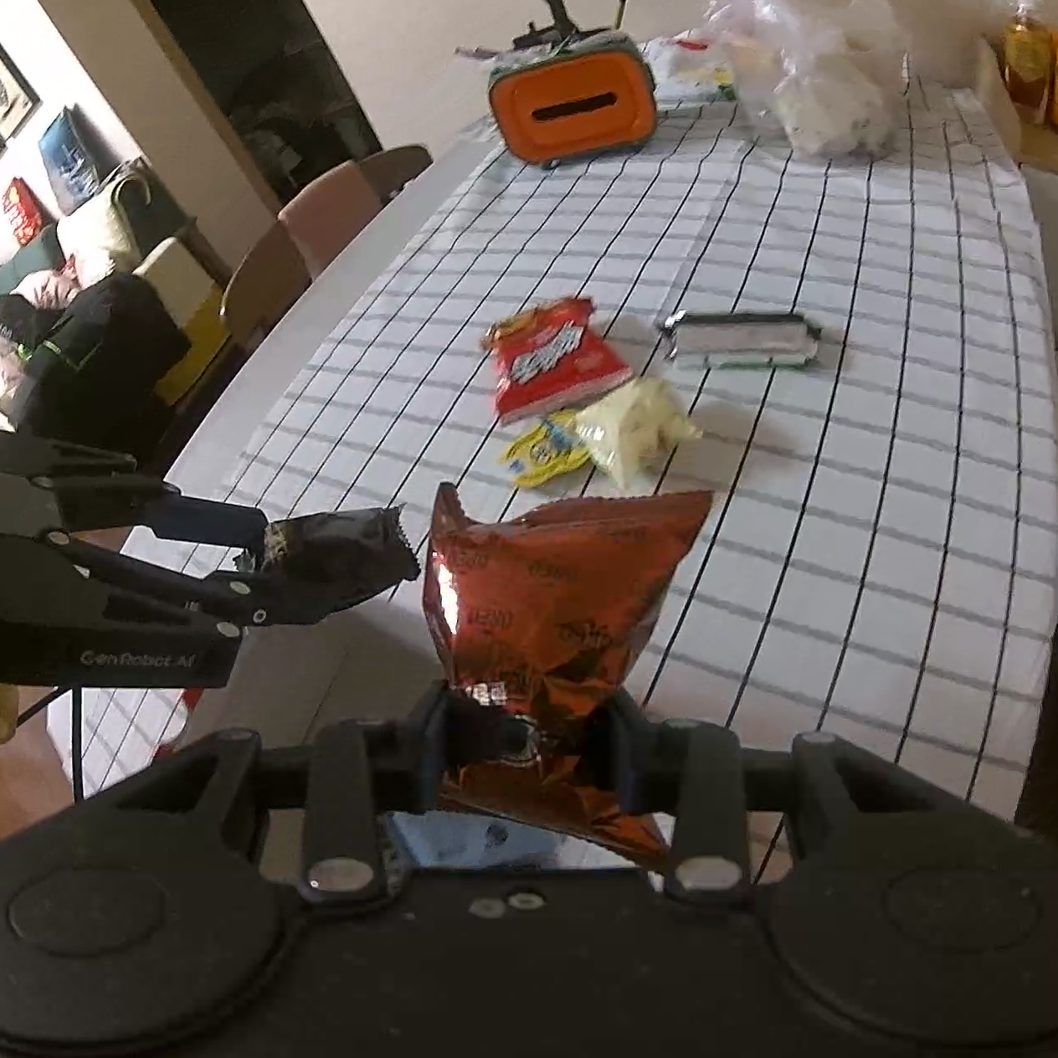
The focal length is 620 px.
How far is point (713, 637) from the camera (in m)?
0.34
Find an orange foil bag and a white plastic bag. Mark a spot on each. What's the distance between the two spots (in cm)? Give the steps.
Orange foil bag: at (542, 606), depth ≈ 12.1 cm
White plastic bag: at (826, 73), depth ≈ 43.1 cm
Offset in the image plane ≈ 56.9 cm
Depth offset = 43.1 − 12.1 = 31.0 cm
Total distance = √(offset in the image plane² + depth offset²) = √(56.9² + 31.0²) = 64.8 cm
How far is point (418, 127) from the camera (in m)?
1.15
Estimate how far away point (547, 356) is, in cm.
45.0
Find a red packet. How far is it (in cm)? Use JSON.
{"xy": [552, 360], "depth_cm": 44.9}
